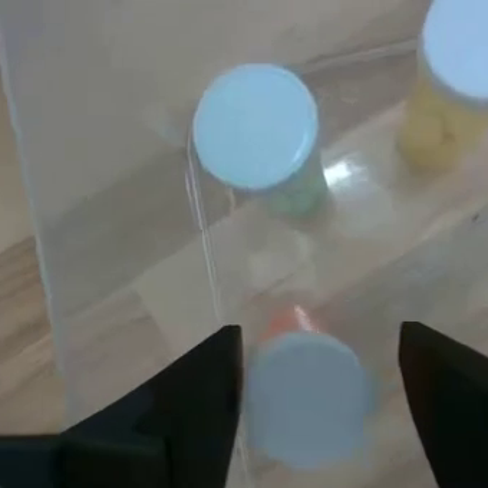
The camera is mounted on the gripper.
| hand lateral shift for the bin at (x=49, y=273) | Left: 0.093 m. |
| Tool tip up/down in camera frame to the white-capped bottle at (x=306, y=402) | Down. |
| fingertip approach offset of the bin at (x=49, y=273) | 0.062 m. |
